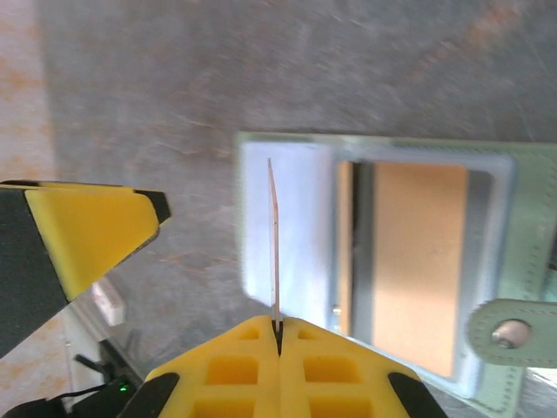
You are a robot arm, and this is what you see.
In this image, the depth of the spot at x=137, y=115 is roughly 29.9 cm.
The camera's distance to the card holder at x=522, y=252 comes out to 12.0 cm.
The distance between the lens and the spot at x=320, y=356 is 7.0 cm.
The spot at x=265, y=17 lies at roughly 18.1 cm from the camera.
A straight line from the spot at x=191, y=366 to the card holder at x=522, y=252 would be 11.7 cm long.
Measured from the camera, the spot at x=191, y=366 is 6.6 cm away.
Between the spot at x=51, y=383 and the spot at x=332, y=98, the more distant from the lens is the spot at x=51, y=383.
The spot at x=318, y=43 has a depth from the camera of 16.2 cm.
